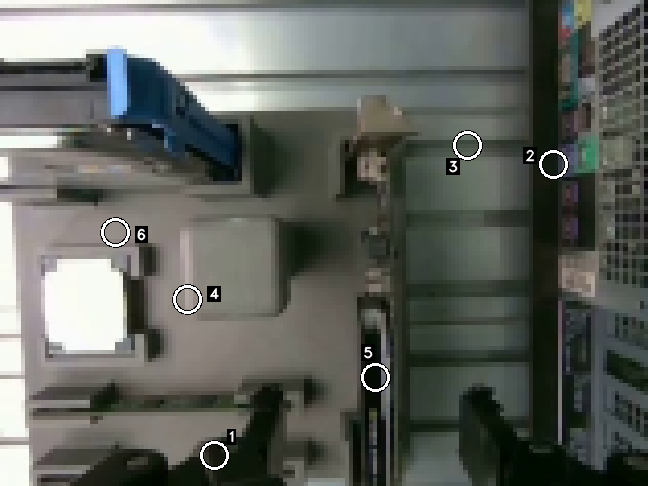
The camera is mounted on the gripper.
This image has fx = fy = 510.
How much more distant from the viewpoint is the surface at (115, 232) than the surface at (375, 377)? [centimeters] 7.9 cm
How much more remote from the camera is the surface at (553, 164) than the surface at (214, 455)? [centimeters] 16.1 cm
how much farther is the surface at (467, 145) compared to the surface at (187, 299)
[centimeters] 13.6 cm
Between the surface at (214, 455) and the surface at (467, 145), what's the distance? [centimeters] 22.8 cm
